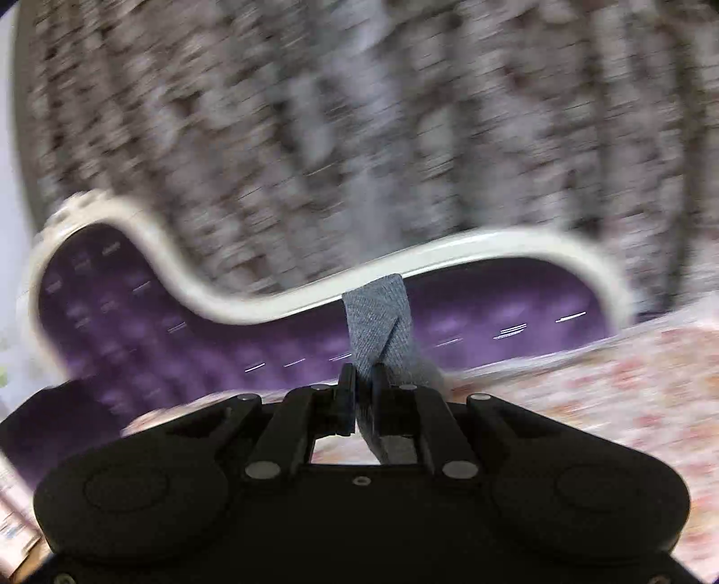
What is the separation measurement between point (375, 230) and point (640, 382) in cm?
44.2

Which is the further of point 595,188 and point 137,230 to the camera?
point 137,230

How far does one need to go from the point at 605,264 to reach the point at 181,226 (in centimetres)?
76.9

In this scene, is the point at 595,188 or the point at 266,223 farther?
the point at 266,223

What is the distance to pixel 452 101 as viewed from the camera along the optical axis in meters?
0.395

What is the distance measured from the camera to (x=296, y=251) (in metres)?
0.551

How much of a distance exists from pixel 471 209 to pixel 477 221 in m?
0.021

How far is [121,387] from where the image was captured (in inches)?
23.41

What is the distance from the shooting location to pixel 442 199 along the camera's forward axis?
462 millimetres

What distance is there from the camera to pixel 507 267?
45.0 cm

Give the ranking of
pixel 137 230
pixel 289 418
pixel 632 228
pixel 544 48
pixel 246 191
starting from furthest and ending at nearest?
pixel 137 230 → pixel 246 191 → pixel 632 228 → pixel 544 48 → pixel 289 418

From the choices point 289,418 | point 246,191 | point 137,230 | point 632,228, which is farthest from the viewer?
point 137,230

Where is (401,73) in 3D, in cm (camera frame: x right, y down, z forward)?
(5.0, -29.3, 37.3)

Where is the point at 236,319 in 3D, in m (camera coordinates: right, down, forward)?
(-0.241, 0.046, 0.603)

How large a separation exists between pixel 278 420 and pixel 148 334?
0.682 metres

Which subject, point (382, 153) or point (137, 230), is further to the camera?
point (137, 230)

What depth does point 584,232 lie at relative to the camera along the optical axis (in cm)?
43.2

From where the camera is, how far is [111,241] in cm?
56.9

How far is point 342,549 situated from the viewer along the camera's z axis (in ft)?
0.128

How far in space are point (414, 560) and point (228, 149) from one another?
583mm

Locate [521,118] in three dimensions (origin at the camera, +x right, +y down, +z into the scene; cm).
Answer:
(21.0, -23.5, 36.5)

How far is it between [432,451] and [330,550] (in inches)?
1.24

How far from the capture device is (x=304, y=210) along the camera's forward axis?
0.502 meters
